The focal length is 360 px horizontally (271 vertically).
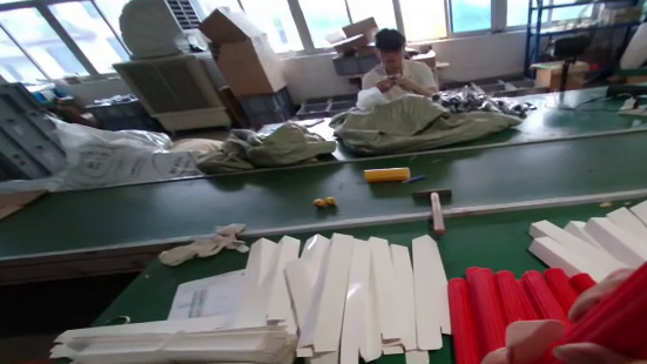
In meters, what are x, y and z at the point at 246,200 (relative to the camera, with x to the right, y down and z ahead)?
(-0.316, 0.122, 1.727)

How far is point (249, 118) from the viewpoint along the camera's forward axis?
21.147 feet

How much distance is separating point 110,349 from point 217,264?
0.384 metres

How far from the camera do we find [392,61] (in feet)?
8.224

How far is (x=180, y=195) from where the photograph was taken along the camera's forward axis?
5.928ft

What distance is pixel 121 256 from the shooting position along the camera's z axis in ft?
4.362

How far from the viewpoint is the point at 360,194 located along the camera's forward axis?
1407mm

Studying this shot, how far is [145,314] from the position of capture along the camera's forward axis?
2.977 ft

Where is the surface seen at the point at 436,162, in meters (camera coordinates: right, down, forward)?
(0.483, -0.114, 1.536)

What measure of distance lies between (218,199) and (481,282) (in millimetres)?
1340

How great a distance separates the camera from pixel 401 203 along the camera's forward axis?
1.296 m

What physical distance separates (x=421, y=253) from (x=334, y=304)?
28.9 cm

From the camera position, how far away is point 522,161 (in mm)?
1462

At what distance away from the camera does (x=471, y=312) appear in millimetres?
569

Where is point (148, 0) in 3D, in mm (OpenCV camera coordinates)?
(-1914, -2733, 5729)

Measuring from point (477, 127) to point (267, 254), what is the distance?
51.01 inches

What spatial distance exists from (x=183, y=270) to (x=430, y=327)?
2.374 feet
